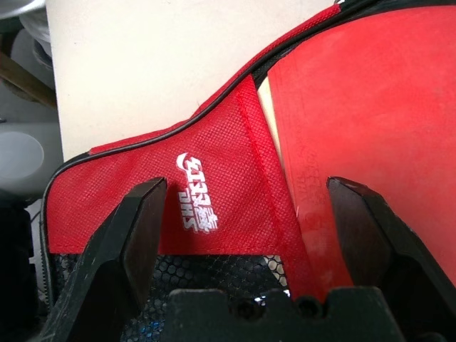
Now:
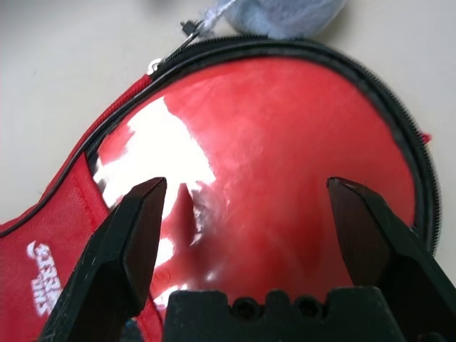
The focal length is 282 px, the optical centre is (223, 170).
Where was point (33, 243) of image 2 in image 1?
[183, 155]
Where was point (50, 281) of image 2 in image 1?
[200, 197]
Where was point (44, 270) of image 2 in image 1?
[193, 184]
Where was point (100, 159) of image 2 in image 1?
[268, 81]
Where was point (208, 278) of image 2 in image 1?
hidden
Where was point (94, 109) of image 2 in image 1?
[257, 34]
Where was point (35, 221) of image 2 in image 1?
[189, 133]
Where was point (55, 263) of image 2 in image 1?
[206, 179]
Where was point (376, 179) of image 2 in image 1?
out of view
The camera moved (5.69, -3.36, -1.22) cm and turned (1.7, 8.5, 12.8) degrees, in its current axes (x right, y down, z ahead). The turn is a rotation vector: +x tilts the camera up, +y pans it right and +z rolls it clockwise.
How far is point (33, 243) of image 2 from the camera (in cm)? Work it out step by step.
In image 1: (183, 155)
Lens distortion: small
With the camera's turn undone = (183, 155) rotated by (-1.7, -8.5, -12.8) degrees = (138, 177)
Shift in x = 138 - 33 = 105 px
Pixels from centre = 138 - 223 = -85 px
Depth = (focal length * move right - pixels from centre * move ahead) / shift = (282 * 5.69 - (-85) * (-1.22)) / 105 = (1604.58 - 103.7) / 105 = 1500.88 / 105 = 14.3 cm
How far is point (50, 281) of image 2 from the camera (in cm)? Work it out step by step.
In image 1: (200, 197)
Lens distortion: small
With the camera's turn undone = (200, 197) rotated by (-1.7, -8.5, -12.8) degrees = (165, 215)
Shift in x = 165 - 50 = 115 px
Pixels from centre = 165 - 223 = -58 px
Depth = (focal length * move right - pixels from centre * move ahead) / shift = (282 * 5.69 - (-58) * (-1.22)) / 115 = (1604.58 - 70.76) / 115 = 1533.82 / 115 = 13.3 cm
